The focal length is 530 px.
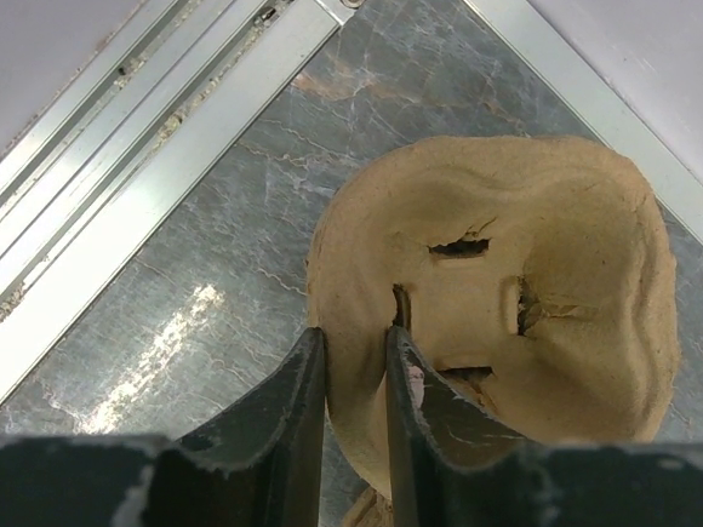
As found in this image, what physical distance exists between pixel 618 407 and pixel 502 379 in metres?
0.04

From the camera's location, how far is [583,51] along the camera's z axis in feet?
0.76

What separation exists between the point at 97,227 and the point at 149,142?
0.04m

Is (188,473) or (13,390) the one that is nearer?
(188,473)

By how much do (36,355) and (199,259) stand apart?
2.96 inches

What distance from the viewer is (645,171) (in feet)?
0.77

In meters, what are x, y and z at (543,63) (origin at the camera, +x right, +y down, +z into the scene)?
(0.084, -0.088, 0.229)

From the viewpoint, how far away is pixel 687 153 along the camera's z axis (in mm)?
234

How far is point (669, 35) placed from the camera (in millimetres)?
218

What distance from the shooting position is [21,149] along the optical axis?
0.733ft

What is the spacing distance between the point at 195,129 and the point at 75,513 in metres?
0.21

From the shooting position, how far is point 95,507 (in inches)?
1.22

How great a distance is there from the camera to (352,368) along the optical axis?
139mm

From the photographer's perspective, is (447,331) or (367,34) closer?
(447,331)

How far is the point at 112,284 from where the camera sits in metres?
0.21

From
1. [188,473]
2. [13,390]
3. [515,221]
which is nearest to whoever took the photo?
[188,473]

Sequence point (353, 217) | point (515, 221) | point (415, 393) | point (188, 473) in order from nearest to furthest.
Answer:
1. point (188, 473)
2. point (415, 393)
3. point (353, 217)
4. point (515, 221)

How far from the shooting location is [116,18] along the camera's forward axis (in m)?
0.22

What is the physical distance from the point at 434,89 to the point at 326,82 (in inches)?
1.80

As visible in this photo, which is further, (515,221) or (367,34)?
(367,34)

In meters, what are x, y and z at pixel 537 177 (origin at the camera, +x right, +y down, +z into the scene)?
(0.052, -0.024, 0.146)

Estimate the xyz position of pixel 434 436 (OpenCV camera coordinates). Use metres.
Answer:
(0.012, 0.025, 0.075)

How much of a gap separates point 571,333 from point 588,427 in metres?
0.03
